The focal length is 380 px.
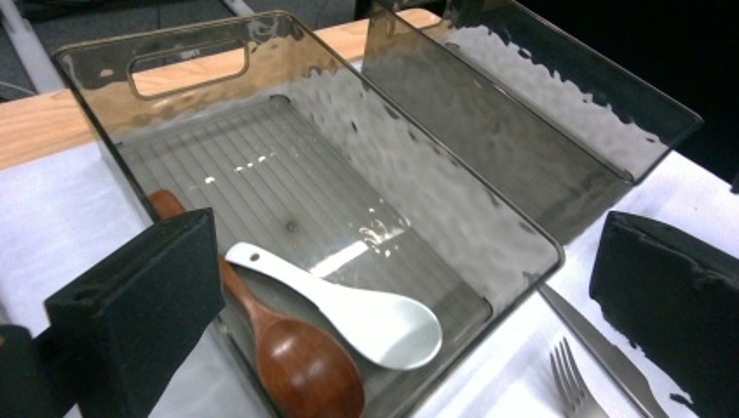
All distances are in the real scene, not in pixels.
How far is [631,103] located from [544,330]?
9.35 inches

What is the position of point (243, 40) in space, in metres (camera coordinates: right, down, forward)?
(-0.093, -0.125, 0.278)

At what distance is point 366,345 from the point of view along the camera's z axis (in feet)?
0.67

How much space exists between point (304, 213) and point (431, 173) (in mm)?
92

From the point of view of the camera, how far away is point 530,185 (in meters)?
0.29

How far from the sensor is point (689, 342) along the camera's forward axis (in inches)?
2.49

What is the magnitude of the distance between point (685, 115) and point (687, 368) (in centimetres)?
34.8

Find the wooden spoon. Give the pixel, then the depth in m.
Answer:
[297,370], 0.183 m

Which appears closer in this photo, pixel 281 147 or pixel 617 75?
pixel 281 147

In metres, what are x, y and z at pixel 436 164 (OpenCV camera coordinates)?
(0.041, -0.028, 0.234)

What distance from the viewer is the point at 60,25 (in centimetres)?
133.3

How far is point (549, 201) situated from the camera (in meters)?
0.28

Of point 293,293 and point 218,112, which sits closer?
point 293,293

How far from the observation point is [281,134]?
1.008 ft

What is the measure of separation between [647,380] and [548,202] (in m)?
0.13

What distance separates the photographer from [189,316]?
2.91 inches

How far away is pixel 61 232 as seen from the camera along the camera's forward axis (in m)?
0.22

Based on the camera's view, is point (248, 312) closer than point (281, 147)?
Yes
